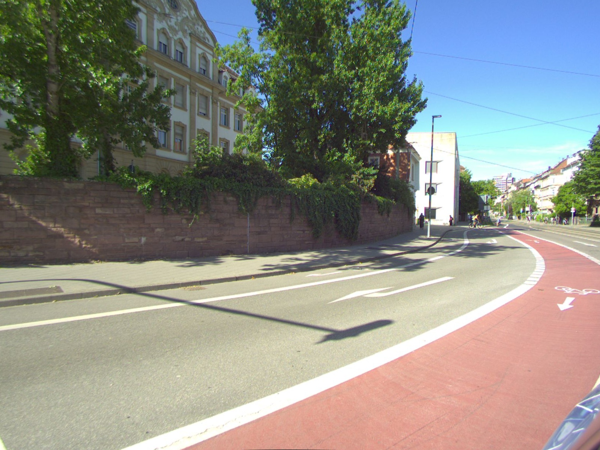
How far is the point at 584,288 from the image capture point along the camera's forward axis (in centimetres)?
816

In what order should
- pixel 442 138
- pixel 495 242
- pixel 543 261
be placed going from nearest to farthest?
pixel 543 261
pixel 495 242
pixel 442 138

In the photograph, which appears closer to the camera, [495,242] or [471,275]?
[471,275]

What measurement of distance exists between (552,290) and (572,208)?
88579mm

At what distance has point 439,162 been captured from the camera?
188ft

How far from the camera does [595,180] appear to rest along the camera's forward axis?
55.4 m

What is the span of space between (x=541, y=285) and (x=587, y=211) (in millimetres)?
88824

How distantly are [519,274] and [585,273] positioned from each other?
185 centimetres

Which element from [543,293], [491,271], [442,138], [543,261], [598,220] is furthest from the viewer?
[598,220]

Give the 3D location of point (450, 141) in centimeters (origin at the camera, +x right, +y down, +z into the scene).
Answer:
(2452, -1207, 5566)

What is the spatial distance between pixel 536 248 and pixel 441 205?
4064 centimetres

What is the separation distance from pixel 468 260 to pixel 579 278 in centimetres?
430

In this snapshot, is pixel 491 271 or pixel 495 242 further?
pixel 495 242

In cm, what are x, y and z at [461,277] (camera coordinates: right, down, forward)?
(456, 132, 972)

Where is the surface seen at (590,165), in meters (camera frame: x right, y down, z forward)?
(48.15, -9.14, 58.73)

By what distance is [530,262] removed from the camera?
42.2ft

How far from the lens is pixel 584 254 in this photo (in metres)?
15.8

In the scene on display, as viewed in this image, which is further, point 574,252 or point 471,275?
point 574,252

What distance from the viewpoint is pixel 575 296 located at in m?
7.38

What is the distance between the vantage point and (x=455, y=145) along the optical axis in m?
55.3

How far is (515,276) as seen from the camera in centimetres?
993

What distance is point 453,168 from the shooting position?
182 ft

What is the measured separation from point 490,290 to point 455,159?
52833 mm
